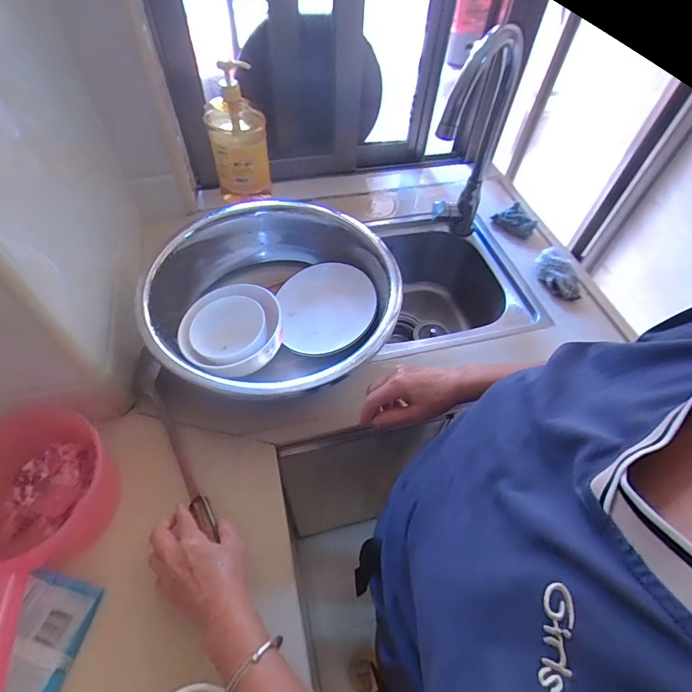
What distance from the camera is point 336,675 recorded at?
1.044 m

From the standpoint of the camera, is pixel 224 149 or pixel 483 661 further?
pixel 224 149

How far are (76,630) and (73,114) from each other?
0.753 meters

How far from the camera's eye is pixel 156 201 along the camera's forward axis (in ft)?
2.700

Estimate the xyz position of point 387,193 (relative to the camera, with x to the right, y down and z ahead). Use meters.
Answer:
(0.098, -0.365, 0.957)

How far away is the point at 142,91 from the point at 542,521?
0.816 m

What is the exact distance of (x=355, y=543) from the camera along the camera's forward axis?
127.3 cm

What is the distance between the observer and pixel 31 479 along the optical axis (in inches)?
18.97

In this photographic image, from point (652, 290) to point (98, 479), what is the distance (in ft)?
6.053

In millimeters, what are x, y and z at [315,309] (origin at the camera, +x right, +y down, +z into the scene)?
(-53, -65, 696)

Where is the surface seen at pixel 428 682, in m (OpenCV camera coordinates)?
(0.048, 0.194, 0.233)

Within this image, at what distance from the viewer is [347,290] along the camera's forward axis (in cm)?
69.2

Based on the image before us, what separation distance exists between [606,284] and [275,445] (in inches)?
62.43

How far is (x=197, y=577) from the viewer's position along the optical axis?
396mm

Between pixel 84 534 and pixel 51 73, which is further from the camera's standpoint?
pixel 51 73

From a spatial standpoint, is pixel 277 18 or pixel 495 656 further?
pixel 277 18

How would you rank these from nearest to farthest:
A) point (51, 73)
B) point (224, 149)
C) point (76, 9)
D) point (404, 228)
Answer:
point (76, 9) → point (51, 73) → point (224, 149) → point (404, 228)

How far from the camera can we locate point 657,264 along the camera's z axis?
1.490 m

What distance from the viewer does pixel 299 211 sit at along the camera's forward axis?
2.289 ft

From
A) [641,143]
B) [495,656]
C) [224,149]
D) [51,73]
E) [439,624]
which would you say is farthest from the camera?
[641,143]

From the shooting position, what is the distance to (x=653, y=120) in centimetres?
123.0

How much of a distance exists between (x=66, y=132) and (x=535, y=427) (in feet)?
2.815

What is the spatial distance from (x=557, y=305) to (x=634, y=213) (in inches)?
40.25
